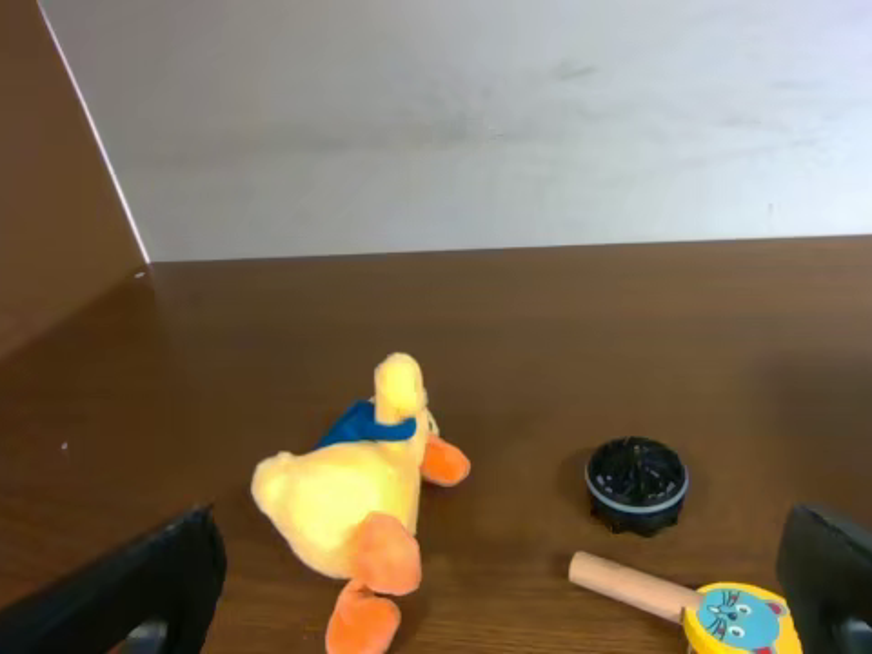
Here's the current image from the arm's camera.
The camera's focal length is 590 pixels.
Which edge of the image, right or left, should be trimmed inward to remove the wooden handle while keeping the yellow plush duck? right
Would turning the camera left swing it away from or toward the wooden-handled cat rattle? away from
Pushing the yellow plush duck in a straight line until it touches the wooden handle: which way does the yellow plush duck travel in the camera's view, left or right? right
